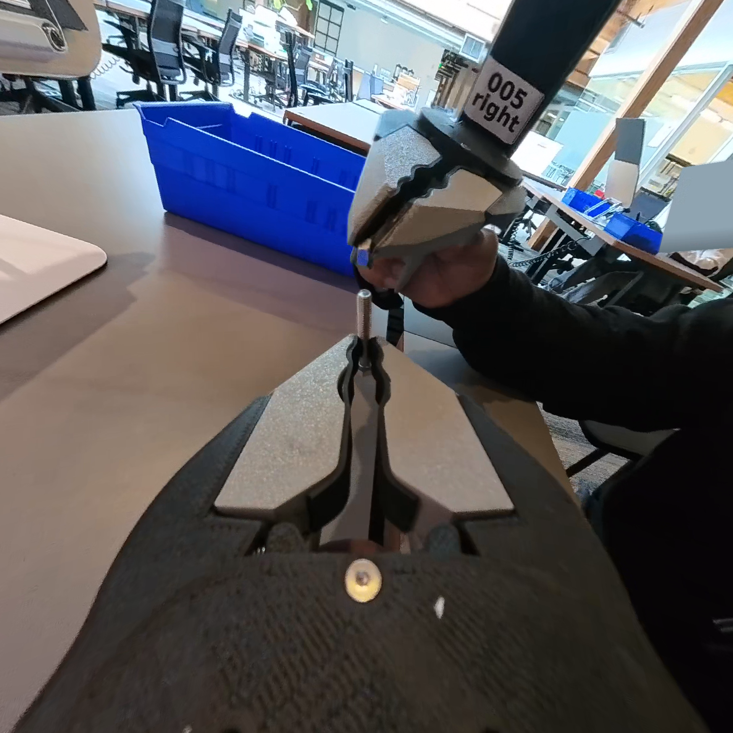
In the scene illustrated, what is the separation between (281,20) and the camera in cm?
446.9

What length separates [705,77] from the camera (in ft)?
11.512

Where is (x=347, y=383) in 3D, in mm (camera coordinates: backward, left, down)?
(-110, 7, 6)

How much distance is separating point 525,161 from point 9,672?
5121 mm

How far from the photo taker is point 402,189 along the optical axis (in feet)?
0.419

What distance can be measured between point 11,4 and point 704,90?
603.5cm

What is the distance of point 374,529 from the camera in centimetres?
19.0

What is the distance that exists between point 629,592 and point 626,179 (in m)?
2.622

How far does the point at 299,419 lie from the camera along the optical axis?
0.086 meters

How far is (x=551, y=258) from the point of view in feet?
8.987

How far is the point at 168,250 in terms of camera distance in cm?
32.7

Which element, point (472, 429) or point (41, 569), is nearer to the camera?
point (472, 429)

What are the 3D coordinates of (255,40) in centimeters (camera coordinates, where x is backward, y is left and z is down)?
(-433.7, 156.4, -459.5)

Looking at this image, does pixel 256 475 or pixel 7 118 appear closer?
pixel 256 475

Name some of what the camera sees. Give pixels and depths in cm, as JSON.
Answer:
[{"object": "blue plastic bin", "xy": [246, 178], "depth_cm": 33.8}, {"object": "small blue nut", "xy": [362, 258], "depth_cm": 11.2}, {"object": "grey table", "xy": [119, 396], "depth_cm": 19.8}]

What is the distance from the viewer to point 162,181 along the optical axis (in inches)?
13.96

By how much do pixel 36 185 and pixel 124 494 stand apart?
39.3 cm

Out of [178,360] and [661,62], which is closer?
[178,360]
